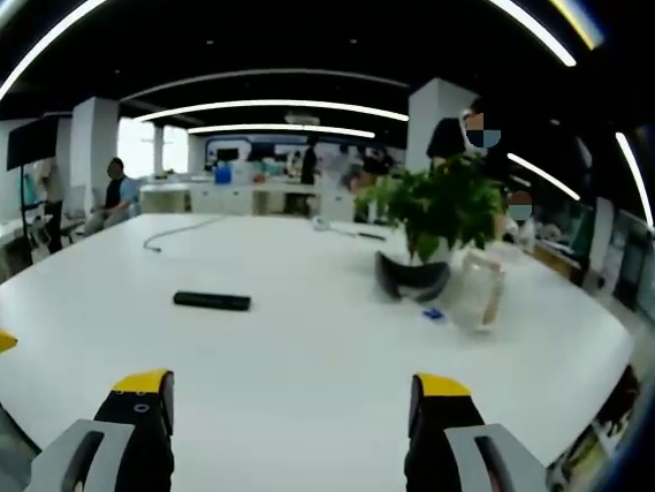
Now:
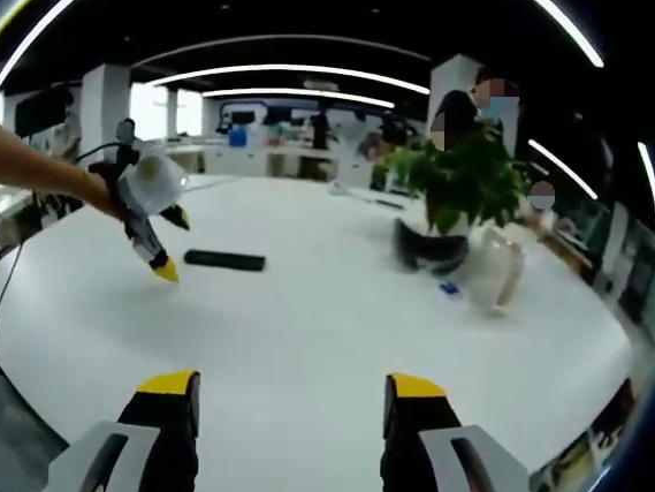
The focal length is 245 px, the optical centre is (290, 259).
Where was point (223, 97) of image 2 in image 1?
[209, 133]
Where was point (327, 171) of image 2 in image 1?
[311, 206]
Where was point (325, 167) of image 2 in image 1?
[309, 202]
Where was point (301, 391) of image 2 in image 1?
[288, 422]
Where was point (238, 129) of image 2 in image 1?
[223, 166]
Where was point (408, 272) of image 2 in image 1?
[391, 302]
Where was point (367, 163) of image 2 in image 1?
[350, 195]
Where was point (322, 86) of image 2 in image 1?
[304, 120]
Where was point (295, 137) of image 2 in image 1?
[279, 173]
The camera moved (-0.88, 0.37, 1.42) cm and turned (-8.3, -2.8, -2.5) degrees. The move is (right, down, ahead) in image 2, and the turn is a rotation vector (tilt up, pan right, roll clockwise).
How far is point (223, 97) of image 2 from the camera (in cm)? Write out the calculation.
In image 1: (209, 133)
Lens distortion: too large to triangulate
Depth ≈ 397.7 cm
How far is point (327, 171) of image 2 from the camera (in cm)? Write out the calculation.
In image 1: (311, 206)
Lens distortion: small
Corrected for the turn = (311, 206) rotated by (8.3, 2.8, 2.5) degrees = (328, 168)
Disparity in y = 168 - 171 = -3 px, too small to triangulate
Depth ≈ 289.3 cm
